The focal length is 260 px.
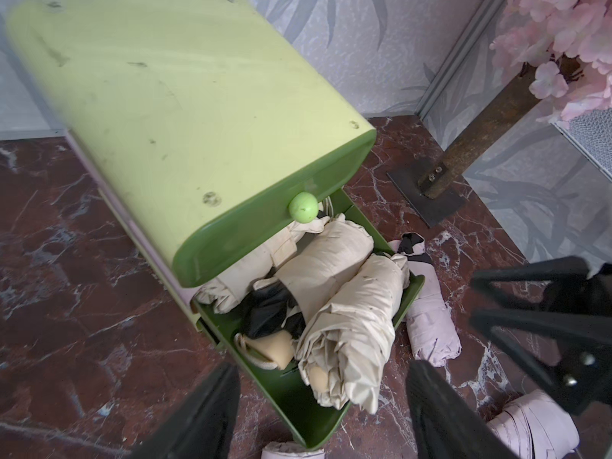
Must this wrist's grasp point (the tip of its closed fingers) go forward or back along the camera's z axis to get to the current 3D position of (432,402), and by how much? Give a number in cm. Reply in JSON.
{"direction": "back", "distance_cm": 2.4}

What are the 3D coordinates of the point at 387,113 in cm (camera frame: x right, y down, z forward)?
(22.7, -30.0, 69.5)

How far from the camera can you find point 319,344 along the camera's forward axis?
0.598 ft

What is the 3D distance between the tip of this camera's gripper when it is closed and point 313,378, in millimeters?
103

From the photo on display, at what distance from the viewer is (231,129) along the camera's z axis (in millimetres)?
175

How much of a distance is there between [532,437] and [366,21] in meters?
0.668

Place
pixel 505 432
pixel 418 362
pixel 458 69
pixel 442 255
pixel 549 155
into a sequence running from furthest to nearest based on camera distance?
pixel 458 69 > pixel 549 155 > pixel 442 255 > pixel 505 432 > pixel 418 362

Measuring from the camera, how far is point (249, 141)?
0.175 metres

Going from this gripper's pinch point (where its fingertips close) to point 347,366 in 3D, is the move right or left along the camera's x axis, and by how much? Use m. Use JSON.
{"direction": "right", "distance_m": 0.019}

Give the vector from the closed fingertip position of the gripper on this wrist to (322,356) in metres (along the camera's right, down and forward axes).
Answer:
(0.005, 0.033, 0.085)

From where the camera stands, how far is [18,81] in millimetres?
364

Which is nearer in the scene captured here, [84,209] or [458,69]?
[84,209]

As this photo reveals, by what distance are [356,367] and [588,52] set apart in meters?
0.376

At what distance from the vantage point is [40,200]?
13.69 inches

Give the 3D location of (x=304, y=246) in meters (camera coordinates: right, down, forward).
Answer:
(-0.001, 0.018, 0.301)

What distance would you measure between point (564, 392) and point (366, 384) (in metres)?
0.137

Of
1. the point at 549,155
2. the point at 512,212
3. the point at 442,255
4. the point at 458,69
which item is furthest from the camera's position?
the point at 458,69

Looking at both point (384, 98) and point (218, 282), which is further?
point (384, 98)

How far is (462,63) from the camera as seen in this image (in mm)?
629

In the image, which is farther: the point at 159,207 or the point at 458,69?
the point at 458,69

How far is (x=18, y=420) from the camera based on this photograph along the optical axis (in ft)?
0.820

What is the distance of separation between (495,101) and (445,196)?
0.212m

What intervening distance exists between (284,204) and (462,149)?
1.320ft

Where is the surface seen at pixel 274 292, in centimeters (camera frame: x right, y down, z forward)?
(-2.7, 5.2, 23.0)

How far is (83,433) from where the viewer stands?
0.255 meters

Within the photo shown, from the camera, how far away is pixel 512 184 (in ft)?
1.937

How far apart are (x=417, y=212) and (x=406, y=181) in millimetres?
76
